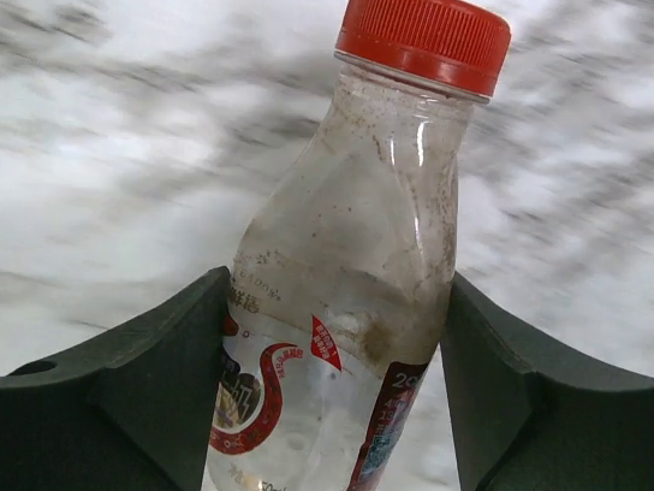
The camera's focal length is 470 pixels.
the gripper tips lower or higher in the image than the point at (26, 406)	Higher.
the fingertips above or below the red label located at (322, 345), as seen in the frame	Above.
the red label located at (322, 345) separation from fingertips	38 mm.
